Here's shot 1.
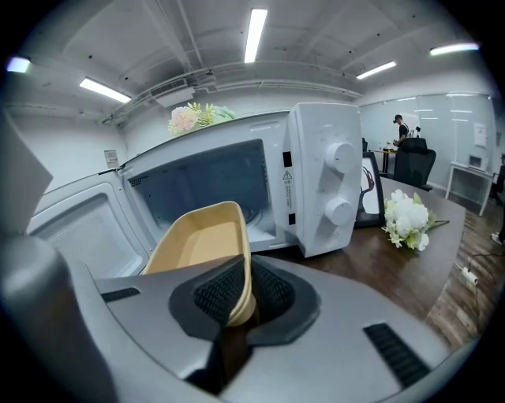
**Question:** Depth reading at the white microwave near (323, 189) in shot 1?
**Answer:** 15.0cm

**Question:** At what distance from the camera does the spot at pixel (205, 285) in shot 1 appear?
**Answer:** 6.0cm

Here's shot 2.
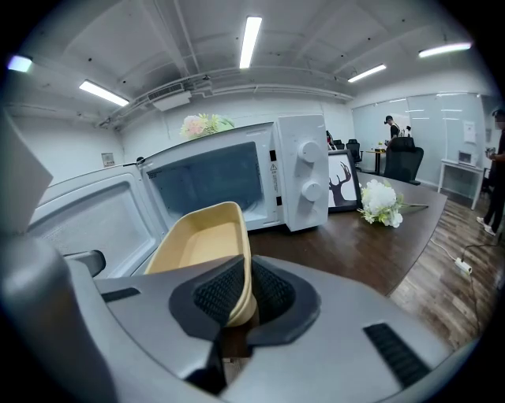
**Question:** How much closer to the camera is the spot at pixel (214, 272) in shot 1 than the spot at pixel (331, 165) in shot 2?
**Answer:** 26.6cm

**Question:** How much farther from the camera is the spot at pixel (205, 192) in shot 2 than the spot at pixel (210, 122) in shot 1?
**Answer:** 31.3cm

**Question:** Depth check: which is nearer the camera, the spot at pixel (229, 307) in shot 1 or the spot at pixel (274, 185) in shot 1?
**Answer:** the spot at pixel (229, 307) in shot 1

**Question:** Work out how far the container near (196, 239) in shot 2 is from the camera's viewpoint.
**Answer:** 17.5cm

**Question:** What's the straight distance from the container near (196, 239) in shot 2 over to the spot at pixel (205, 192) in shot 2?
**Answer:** 38.8cm

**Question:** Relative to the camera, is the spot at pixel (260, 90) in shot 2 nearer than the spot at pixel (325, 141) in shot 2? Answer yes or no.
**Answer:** no

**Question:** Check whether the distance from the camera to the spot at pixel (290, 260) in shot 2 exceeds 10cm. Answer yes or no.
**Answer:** yes

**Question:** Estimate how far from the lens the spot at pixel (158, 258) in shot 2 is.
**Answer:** 12.4cm

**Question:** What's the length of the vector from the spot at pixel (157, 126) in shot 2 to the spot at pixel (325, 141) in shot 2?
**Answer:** 438.7cm

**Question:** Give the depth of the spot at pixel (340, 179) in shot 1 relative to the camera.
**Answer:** 14.2cm

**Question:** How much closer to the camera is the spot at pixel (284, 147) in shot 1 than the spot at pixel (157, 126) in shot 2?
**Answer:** 251.6cm

